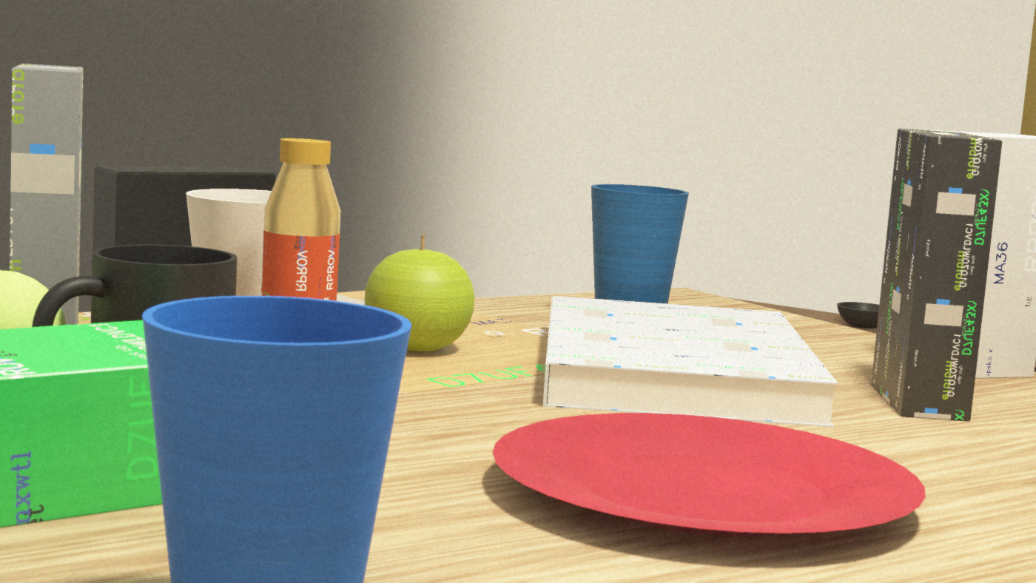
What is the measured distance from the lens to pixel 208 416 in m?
0.470

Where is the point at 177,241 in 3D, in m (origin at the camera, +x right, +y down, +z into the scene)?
(-0.587, -0.086, 2.610)

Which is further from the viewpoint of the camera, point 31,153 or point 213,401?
point 31,153

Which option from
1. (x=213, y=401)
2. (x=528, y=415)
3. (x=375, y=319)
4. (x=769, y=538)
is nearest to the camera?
(x=213, y=401)

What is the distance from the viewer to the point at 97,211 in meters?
2.604

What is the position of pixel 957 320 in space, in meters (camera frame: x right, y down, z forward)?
(0.255, 0.017, 0.878)

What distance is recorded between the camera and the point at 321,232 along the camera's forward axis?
35.38 inches

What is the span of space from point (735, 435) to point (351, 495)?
0.326 metres

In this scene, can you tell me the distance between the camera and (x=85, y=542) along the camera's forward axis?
58.0 centimetres

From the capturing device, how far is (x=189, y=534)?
0.486 meters

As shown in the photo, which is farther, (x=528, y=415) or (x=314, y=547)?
(x=528, y=415)

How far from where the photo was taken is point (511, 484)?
69.6cm

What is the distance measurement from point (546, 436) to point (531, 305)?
18.26 inches

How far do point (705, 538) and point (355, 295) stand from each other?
1.959ft

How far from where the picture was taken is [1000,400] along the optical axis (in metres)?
0.952

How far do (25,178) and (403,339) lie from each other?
0.436 meters

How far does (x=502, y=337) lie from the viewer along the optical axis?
1.051 m
